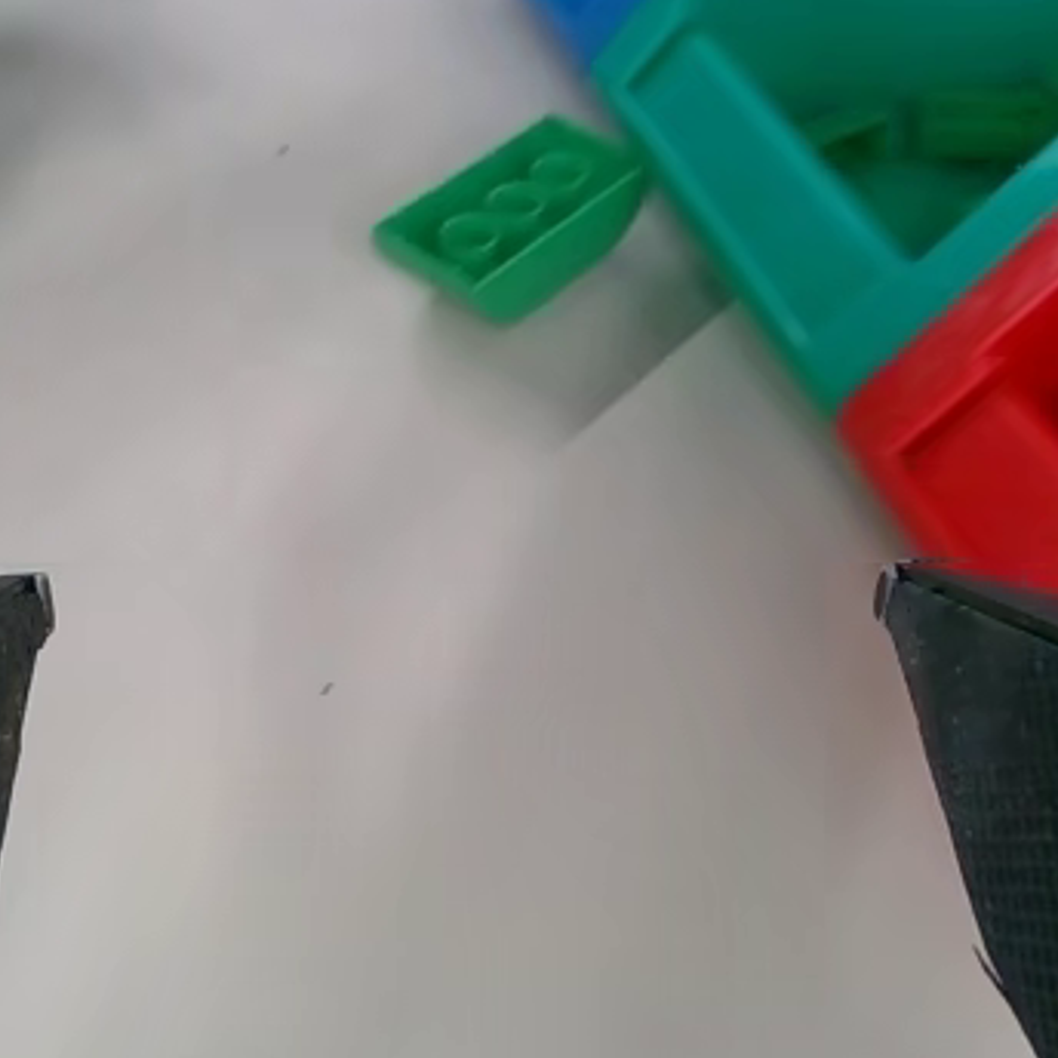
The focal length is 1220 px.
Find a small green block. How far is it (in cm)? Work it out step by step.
Pixel: (542, 207)
Opposite edges: (481, 161), (562, 289)
Size in pixels = sqrt((562 - 481)^2 + (289 - 161)^2) = 151 px
Physical size ≈ 3.5 cm
Distance = focal length * physical size / size in pixels = 1220 * 3.5 / 151 = 28.3 cm
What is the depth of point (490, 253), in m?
0.260
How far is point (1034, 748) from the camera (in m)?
0.080
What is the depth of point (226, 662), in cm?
21.6
